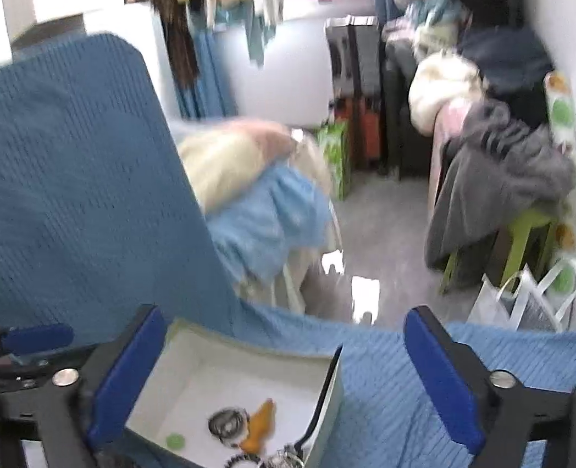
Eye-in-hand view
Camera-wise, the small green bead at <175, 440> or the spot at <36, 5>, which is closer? The small green bead at <175, 440> is closer to the camera.
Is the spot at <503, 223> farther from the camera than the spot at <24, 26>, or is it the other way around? The spot at <24, 26> is more distant.
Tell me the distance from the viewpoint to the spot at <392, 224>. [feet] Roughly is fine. 5 feet.
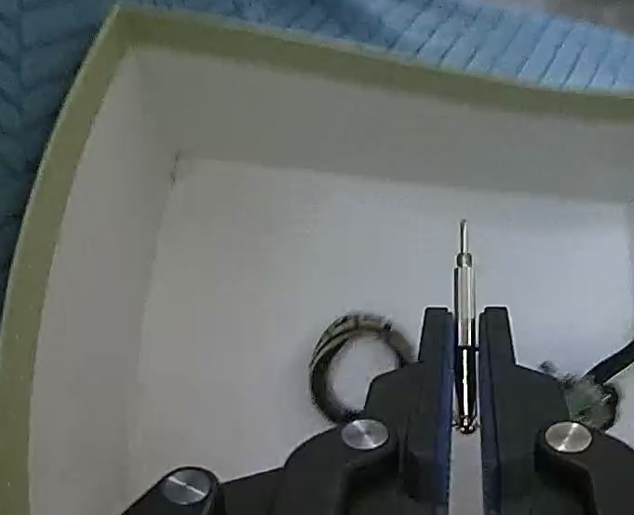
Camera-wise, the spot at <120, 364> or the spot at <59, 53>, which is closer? The spot at <59, 53> is closer to the camera.
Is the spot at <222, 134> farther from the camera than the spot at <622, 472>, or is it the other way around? The spot at <222, 134> is more distant.
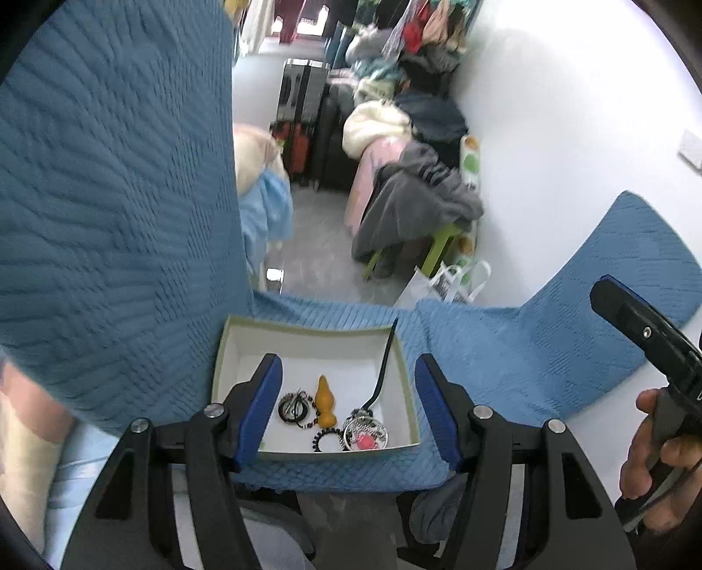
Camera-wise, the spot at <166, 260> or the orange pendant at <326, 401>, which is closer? The spot at <166, 260> is closer to the camera.
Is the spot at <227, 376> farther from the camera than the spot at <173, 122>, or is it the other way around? The spot at <227, 376> is more distant.
